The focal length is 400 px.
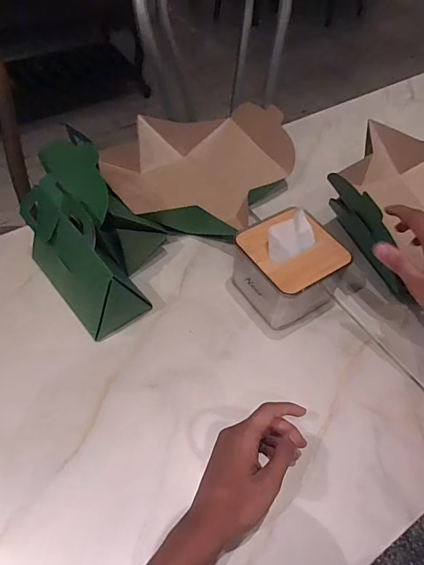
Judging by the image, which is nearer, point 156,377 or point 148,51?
point 156,377

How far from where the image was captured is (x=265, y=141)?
0.67 m

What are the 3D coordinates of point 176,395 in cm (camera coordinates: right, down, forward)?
(-4.1, 13.2, 44.8)

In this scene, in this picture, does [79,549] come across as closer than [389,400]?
Yes

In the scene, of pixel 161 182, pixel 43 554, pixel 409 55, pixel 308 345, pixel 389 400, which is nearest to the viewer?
pixel 43 554

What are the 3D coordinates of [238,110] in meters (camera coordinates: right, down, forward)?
(0.045, -0.284, 0.694)

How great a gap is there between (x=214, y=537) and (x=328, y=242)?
348 mm

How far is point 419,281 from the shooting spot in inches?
15.71

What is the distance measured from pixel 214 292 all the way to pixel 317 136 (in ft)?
1.31

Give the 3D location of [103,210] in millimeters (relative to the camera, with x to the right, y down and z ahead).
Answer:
(-124, -81, 469)

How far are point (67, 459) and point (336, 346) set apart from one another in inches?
13.44

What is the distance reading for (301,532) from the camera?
1.199 feet

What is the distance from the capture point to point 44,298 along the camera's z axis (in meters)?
0.53

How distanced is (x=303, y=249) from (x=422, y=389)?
0.22 meters

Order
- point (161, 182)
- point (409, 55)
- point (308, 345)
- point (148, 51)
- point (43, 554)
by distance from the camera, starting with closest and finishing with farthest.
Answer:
1. point (43, 554)
2. point (308, 345)
3. point (161, 182)
4. point (148, 51)
5. point (409, 55)

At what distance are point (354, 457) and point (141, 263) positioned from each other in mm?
361

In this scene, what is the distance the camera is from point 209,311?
52.3 cm

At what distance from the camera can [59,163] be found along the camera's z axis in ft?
1.62

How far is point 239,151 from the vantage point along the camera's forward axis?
688mm

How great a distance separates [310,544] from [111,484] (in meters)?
0.21

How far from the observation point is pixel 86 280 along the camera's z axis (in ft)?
1.54

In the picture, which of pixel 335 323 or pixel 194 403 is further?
pixel 335 323

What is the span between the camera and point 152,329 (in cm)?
50.2
